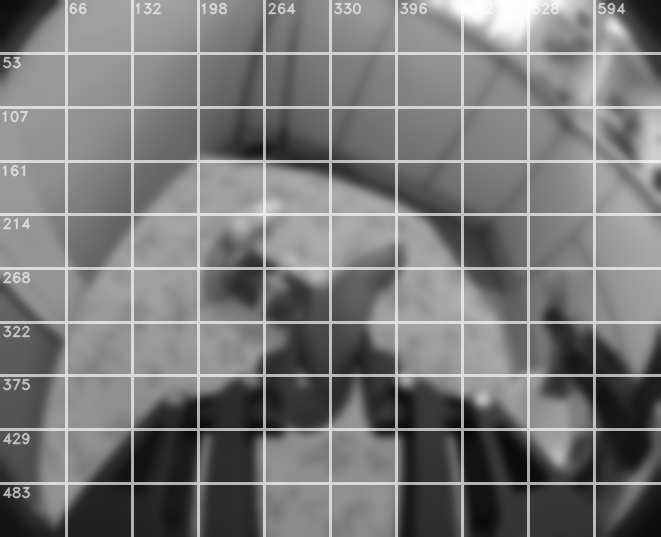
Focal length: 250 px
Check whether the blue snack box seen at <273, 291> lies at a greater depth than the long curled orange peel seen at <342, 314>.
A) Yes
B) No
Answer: A
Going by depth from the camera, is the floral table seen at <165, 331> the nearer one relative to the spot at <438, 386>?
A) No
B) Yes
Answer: B
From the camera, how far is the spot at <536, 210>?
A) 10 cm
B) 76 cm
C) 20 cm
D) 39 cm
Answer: B
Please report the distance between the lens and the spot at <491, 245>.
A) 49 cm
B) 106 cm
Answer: B
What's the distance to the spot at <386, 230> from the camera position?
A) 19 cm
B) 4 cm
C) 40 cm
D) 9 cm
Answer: C
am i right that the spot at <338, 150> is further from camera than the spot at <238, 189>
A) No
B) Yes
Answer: B
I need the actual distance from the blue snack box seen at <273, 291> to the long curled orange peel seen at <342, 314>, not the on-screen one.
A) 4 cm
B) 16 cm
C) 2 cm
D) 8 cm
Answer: B
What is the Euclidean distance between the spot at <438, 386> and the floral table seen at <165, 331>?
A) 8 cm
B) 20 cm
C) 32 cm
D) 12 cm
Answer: C
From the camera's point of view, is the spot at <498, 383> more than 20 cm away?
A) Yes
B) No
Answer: A
